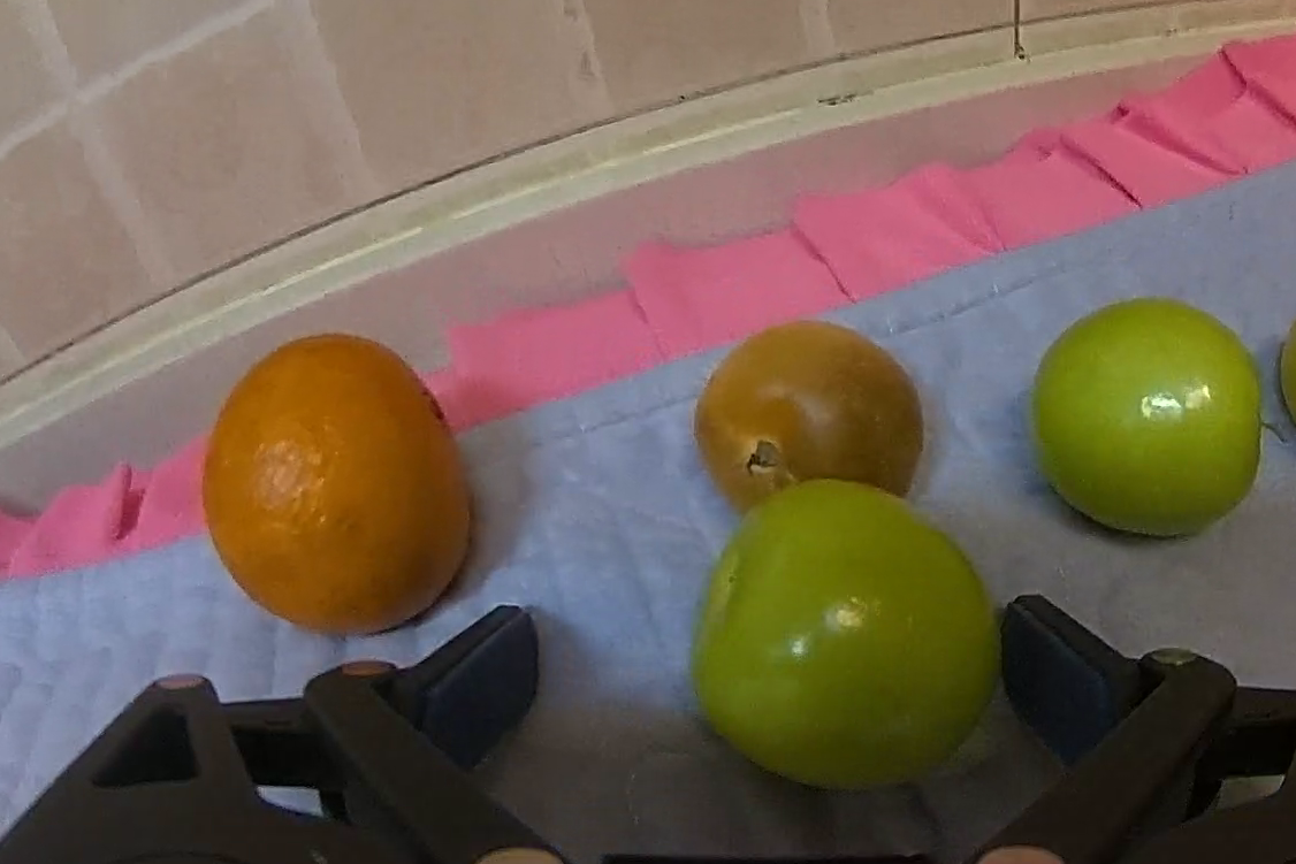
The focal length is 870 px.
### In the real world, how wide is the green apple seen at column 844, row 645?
1.8 inches

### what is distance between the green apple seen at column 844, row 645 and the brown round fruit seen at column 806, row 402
2.1 inches

